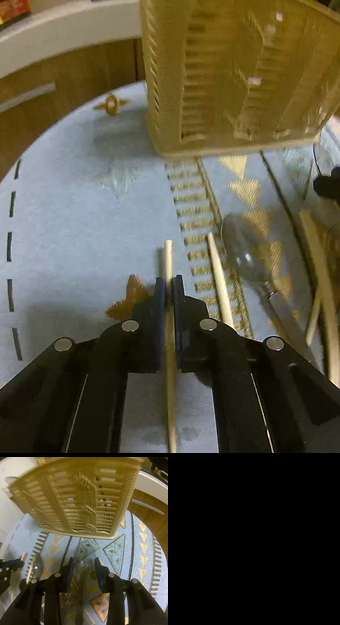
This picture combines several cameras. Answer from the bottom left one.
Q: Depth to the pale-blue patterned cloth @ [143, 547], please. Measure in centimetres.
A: From where the picture was taken, the pale-blue patterned cloth @ [143, 547] is about 13.6 centimeters away.
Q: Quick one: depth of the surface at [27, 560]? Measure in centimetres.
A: The estimated depth of the surface at [27, 560] from the camera is 16.0 centimeters.
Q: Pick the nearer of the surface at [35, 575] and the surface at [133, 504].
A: Of the surface at [35, 575] and the surface at [133, 504], the camera is closer to the surface at [35, 575].
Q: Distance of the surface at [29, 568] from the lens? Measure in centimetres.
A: Measured from the camera, the surface at [29, 568] is 15.1 centimeters away.
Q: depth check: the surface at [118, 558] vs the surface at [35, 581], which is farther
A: Of the surface at [118, 558] and the surface at [35, 581], the more remote from the camera is the surface at [118, 558].
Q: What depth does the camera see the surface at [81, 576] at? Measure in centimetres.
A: Looking through the camera, the surface at [81, 576] is about 13.4 centimeters away.
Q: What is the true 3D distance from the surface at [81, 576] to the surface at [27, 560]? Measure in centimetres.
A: The distance from the surface at [81, 576] to the surface at [27, 560] is 13.9 centimeters.
